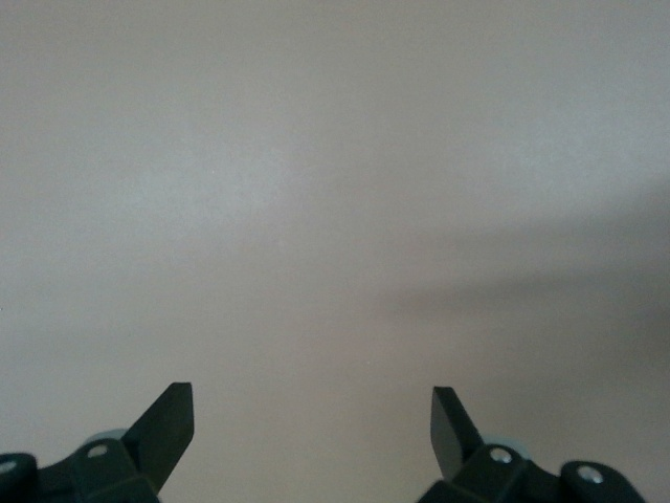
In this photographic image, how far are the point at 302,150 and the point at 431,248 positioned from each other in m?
0.225

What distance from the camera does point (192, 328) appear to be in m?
0.592

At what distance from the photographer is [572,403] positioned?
22.95 inches

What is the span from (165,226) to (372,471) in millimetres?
471

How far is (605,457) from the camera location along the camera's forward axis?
0.587 metres

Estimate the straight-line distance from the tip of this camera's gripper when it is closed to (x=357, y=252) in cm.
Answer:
41.4

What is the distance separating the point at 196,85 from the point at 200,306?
309mm

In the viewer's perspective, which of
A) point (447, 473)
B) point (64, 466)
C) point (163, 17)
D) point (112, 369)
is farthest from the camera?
point (112, 369)

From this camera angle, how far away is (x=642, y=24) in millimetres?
525

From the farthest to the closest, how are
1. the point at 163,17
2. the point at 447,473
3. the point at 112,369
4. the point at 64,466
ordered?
the point at 112,369 → the point at 163,17 → the point at 447,473 → the point at 64,466

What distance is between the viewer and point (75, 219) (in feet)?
1.899

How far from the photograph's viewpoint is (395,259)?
0.570 m

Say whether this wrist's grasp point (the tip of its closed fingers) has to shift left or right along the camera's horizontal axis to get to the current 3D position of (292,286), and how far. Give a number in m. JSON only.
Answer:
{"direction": "left", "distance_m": 0.055}

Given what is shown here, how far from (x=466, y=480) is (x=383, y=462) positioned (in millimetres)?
572

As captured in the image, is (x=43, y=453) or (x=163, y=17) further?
(x=43, y=453)

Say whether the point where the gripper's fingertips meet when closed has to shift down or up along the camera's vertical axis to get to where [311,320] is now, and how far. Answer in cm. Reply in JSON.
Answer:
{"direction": "down", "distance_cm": 3.0}

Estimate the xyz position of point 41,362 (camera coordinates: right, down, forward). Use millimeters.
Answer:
(-447, 160, 606)

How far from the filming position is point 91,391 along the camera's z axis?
60.8 centimetres

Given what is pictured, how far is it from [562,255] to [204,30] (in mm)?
579

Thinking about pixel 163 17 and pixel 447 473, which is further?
pixel 163 17

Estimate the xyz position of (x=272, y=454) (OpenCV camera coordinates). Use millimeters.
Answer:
(-99, 299, 609)

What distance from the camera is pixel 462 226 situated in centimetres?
56.2

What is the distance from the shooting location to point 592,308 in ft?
1.863

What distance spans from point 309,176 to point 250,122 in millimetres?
109

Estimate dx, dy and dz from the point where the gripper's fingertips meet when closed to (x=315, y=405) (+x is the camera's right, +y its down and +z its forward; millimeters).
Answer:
(-23, 158, 434)

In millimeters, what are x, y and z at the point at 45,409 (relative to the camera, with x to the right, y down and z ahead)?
(-447, 234, 613)
